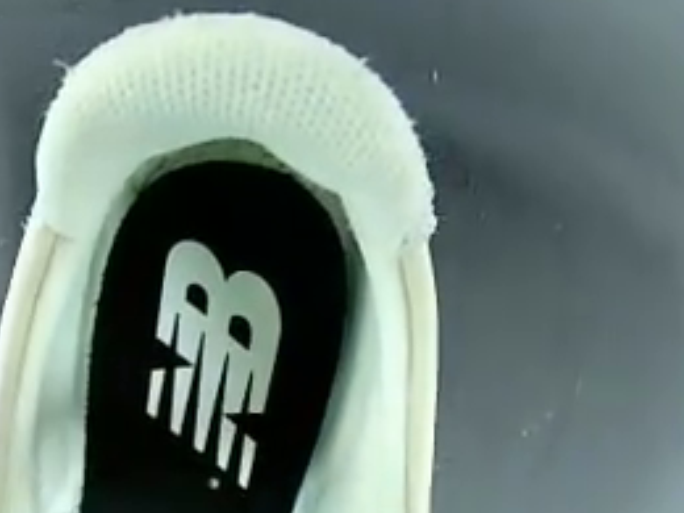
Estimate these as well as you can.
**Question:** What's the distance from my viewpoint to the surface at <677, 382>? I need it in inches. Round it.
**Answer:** 8 inches

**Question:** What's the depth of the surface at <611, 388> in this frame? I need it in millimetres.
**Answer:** 194 millimetres

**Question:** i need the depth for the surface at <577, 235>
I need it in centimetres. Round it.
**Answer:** 19 centimetres

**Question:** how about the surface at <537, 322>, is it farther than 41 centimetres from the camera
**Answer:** no

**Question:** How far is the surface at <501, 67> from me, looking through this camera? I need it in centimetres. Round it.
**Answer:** 18 centimetres

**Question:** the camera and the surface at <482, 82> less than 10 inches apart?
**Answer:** yes

